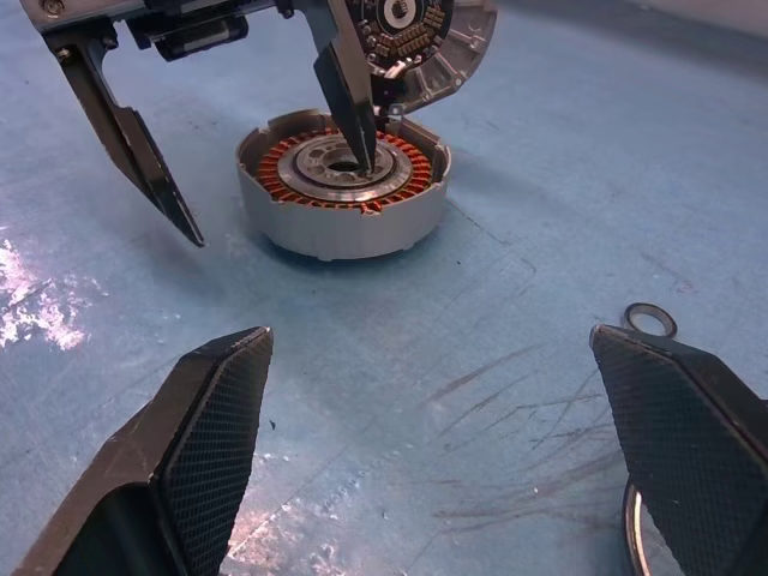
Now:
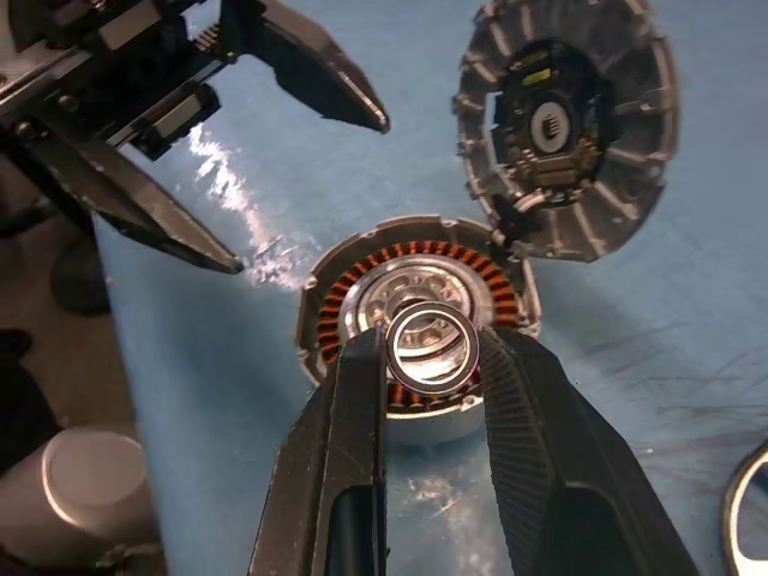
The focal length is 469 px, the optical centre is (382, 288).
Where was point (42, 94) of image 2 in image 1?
moved
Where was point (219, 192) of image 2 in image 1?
out of view
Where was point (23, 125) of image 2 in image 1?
moved
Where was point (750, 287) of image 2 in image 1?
[586, 304]
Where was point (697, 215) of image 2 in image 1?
[527, 241]
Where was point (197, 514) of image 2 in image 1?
out of view
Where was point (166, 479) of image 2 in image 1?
out of view
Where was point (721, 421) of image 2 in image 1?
[594, 443]
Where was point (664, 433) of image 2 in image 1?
[545, 467]
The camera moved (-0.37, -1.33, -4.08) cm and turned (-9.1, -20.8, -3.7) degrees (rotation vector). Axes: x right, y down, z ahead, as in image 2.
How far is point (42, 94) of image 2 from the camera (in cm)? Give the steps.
Match in image 1: it moved, so can't triangulate
Depth ≈ 13.5 cm
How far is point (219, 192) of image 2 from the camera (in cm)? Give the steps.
Match in image 1: out of view, so can't triangulate
Depth ≈ 29.3 cm
